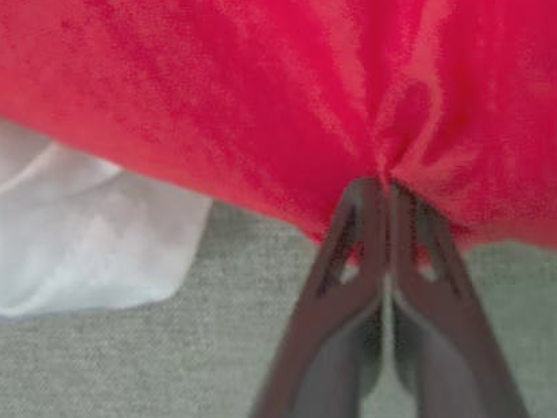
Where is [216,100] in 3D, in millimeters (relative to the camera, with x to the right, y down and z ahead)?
(-10, -19, 114)

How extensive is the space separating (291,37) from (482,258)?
0.053 meters

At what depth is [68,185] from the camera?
4.81 inches

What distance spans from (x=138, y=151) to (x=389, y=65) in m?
0.046

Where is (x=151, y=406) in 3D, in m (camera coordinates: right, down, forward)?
(-0.026, 0.042, 0.151)

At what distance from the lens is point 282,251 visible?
0.426 ft

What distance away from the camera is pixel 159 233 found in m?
0.126

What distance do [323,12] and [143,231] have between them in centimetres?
5.1

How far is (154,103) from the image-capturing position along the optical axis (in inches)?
4.63

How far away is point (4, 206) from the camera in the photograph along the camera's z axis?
0.121 meters

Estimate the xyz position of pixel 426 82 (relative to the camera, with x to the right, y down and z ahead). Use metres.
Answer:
(0.023, -0.020, 0.101)

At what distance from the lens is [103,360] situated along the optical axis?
0.150 metres

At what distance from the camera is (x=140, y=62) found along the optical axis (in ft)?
0.385

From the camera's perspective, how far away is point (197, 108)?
11.5 centimetres

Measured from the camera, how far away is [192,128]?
116 mm
